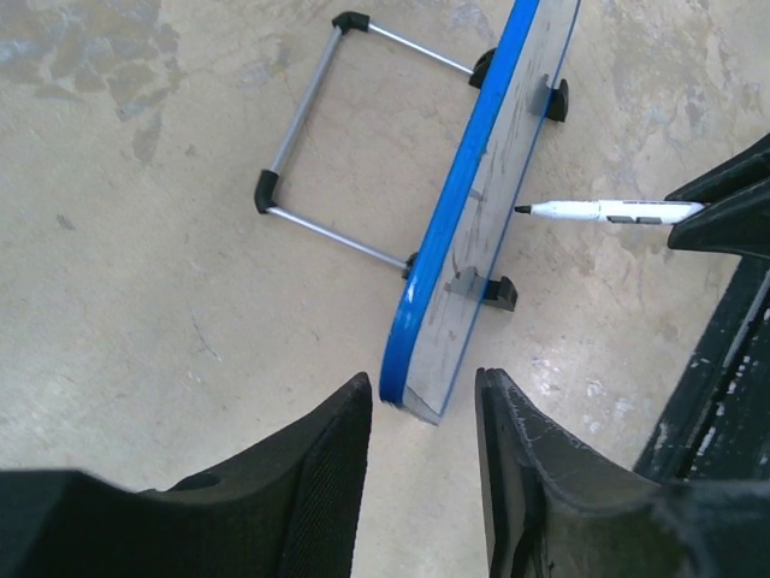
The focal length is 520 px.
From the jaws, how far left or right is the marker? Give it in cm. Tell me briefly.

Should be 7.1 centimeters right.

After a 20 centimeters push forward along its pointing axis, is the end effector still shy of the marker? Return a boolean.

false

